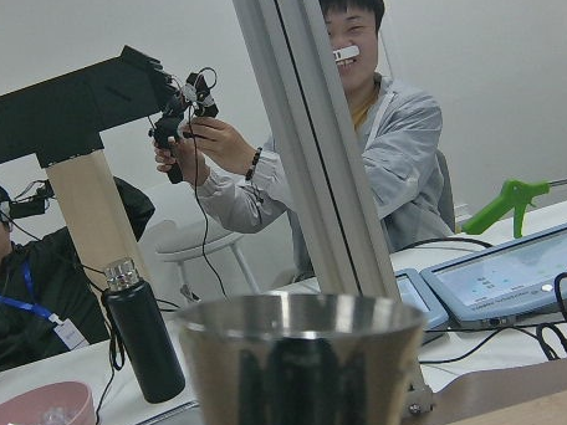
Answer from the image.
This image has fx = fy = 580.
What's the depth to the spot at pixel <552, 307> in cm?
=> 80.8 cm
How far away does the spot at pixel <75, 173> sit from the point where this was shot in cm?
=> 106.8 cm
Measure the straight-line distance from the spot at pixel <408, 255> to the spot at pixel <552, 307>. Report lengths in cm.
=> 37.8 cm
Find out if the spot at pixel <408, 255> is farther than 200 cm from the camera
=> No
Which one is more in the foreground, the spot at pixel <69, 315> or the spot at pixel <29, 126>?
=> The spot at pixel <29, 126>
